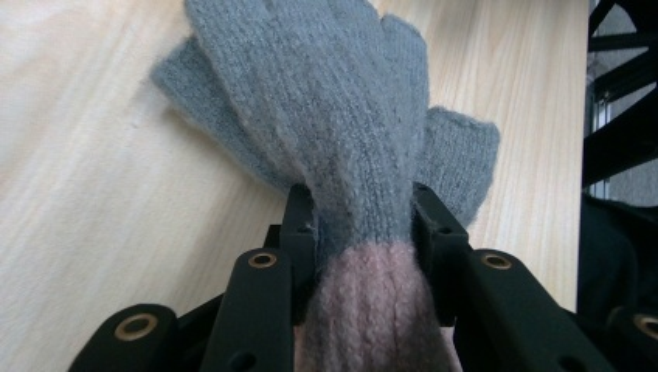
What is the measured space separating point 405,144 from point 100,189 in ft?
0.319

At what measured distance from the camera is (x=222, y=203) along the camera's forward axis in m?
0.118

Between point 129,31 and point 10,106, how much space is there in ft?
0.149

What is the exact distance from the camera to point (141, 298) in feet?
0.338

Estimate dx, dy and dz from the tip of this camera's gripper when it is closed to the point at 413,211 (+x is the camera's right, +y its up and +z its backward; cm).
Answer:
(1.3, 0.1, 2.3)

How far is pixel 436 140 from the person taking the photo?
128 millimetres

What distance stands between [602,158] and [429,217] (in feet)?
1.316

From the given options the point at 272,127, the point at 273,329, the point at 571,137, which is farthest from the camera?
the point at 571,137

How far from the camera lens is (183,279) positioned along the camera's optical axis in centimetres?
10.8

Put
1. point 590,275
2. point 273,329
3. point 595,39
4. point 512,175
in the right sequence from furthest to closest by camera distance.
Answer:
point 595,39 → point 590,275 → point 512,175 → point 273,329

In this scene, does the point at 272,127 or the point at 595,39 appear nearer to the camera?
the point at 272,127

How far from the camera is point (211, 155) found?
114mm

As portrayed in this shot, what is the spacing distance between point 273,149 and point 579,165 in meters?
0.171

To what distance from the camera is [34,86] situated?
10.9 centimetres

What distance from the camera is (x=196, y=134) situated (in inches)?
4.30

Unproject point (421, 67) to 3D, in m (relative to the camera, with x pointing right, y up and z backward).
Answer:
(0.038, 0.049, -0.137)

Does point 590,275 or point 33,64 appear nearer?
point 33,64

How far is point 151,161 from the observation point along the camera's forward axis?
4.49 inches

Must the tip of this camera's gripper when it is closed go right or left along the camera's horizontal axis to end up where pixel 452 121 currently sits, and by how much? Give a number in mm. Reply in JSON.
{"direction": "right", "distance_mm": 39}

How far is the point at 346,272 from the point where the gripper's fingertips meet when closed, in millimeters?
37

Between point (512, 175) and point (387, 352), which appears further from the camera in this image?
point (512, 175)

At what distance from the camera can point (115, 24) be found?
0.123 m

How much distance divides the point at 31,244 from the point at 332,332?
0.303 ft

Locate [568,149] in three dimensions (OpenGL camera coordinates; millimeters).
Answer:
(128, 20, -179)

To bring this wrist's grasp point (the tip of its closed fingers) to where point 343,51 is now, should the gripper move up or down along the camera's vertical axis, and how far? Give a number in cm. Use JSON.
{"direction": "up", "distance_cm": 4.8}

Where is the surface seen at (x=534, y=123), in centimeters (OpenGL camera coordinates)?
(10.8, 3.3, -17.7)
